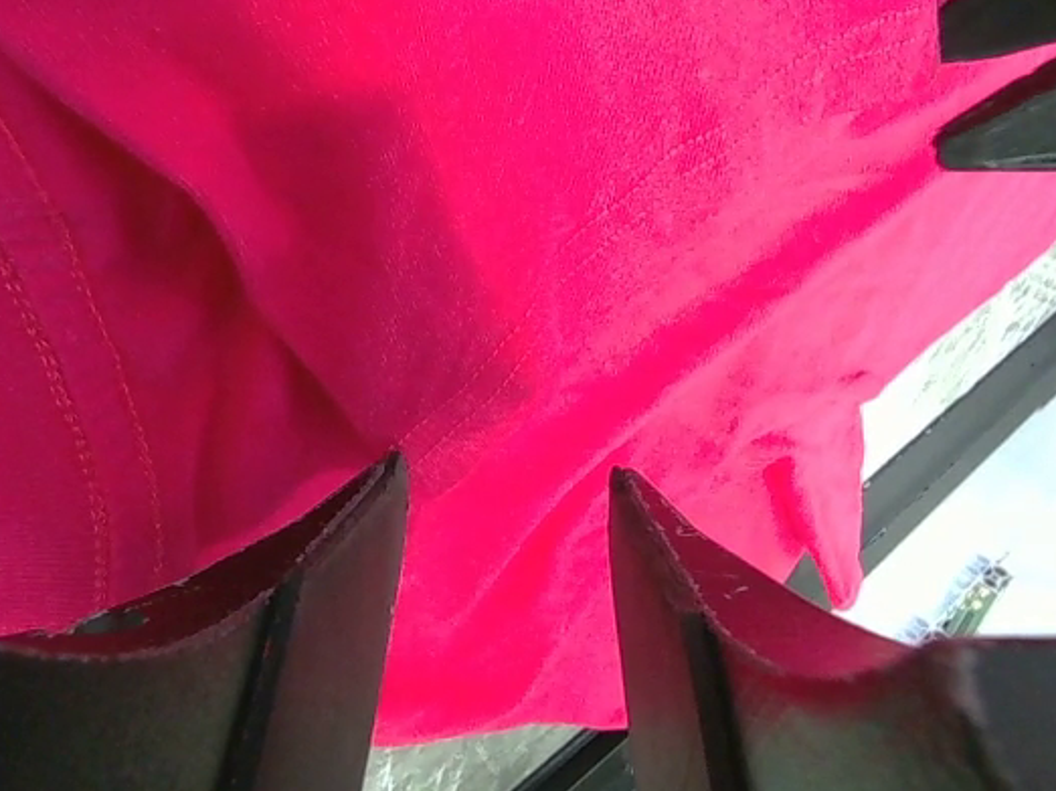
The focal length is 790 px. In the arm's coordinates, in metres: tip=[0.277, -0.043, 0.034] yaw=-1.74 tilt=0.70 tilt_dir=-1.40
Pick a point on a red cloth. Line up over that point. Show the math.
Red cloth: at (537, 191)
Going straight down, the gripper lands at: (457, 435)
Gap right in the picture ≈ 0.023 m
Gap up in the picture ≈ 0.044 m
Picture right, in the arm's axes = (cos(yaw), sin(yaw)) = (cos(-1.74), sin(-1.74)) = (-0.168, -0.986)
Picture up, in the arm's axes = (-sin(yaw), cos(yaw)) = (0.986, -0.168)
Move = gap right × picture right + gap up × picture up = 0.023 × (-0.168, -0.986) + 0.044 × (0.986, -0.168) = (0.040, -0.030) m
Target = tip + move = (0.277, -0.043) + (0.040, -0.030) = (0.317, -0.073) m
Length of the move = √(0.040² + (-0.030)²) = 0.050 m
Already lined up (within 0.02 m)? 0.050 ≥ 0.02, so no
